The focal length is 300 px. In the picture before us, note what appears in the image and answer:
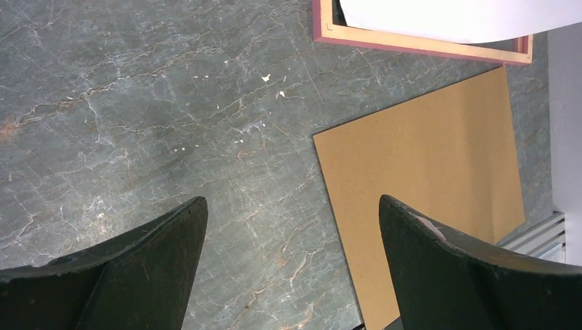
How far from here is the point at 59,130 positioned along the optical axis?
0.828 feet

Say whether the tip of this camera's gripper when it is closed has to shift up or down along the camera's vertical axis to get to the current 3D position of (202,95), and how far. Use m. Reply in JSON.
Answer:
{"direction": "up", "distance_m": 0.091}

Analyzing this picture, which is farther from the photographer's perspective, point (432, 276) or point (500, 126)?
point (500, 126)

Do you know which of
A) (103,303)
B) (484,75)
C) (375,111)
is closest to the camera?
(103,303)

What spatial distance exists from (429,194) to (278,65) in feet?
0.991

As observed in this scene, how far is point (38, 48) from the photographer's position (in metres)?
0.243

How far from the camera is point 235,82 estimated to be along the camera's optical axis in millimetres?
316

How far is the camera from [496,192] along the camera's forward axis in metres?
0.534

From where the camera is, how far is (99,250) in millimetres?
83

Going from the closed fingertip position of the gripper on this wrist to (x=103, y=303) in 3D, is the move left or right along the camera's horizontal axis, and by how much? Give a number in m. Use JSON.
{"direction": "left", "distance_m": 0.043}

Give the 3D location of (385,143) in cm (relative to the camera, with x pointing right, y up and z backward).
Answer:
(12.4, 3.1, -41.1)

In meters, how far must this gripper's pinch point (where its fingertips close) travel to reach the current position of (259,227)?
0.202

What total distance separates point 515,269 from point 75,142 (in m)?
0.312

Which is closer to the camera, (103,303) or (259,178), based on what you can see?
(103,303)

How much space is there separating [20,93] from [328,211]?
0.323 m

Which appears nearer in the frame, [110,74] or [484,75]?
[110,74]

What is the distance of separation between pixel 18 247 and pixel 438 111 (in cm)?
52.0

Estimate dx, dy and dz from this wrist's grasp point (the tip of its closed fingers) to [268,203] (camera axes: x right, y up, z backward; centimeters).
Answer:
(-3.0, -2.5, -19.4)

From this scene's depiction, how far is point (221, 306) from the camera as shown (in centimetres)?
32.8

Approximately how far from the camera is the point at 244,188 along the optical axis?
329 millimetres

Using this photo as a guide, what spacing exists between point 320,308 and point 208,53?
0.335 m

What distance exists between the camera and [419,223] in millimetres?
103

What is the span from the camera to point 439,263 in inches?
3.38

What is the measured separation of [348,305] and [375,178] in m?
0.178

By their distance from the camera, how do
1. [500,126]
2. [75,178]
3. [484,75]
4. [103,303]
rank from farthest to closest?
1. [500,126]
2. [484,75]
3. [75,178]
4. [103,303]

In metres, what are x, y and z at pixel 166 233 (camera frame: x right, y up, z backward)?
(-0.044, -0.023, -0.101)

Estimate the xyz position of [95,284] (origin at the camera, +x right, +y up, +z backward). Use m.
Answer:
(-0.045, -0.026, -0.066)
